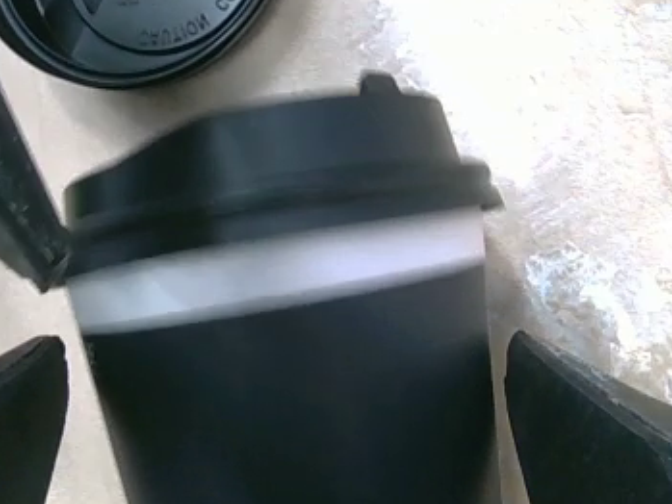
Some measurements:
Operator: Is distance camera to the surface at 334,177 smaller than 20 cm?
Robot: yes
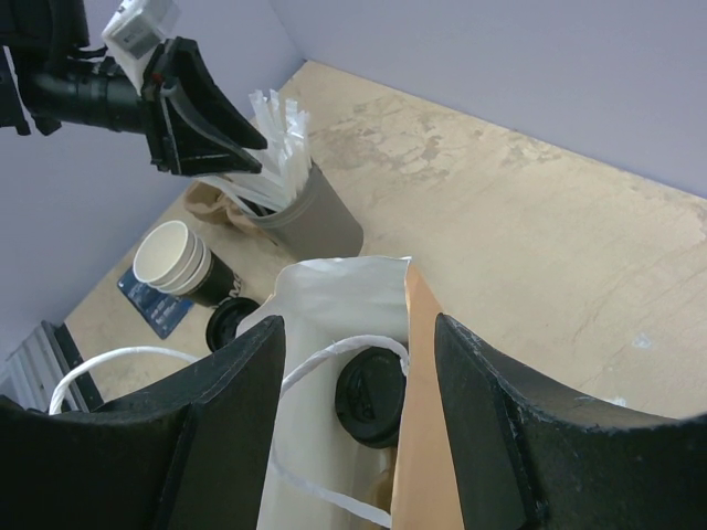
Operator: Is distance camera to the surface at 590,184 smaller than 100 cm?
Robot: yes
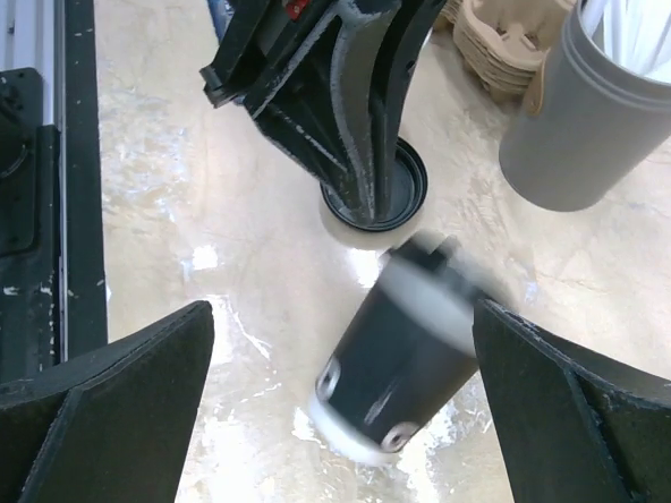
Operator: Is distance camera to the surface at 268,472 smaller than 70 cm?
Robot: yes
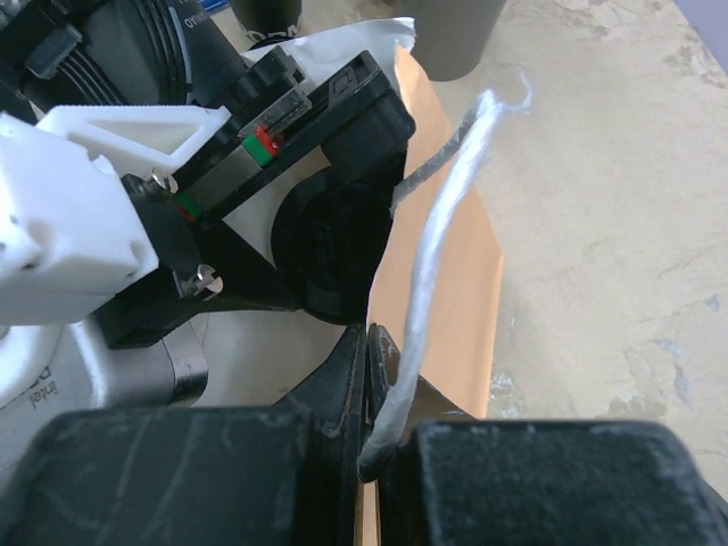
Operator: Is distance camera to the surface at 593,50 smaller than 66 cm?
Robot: yes
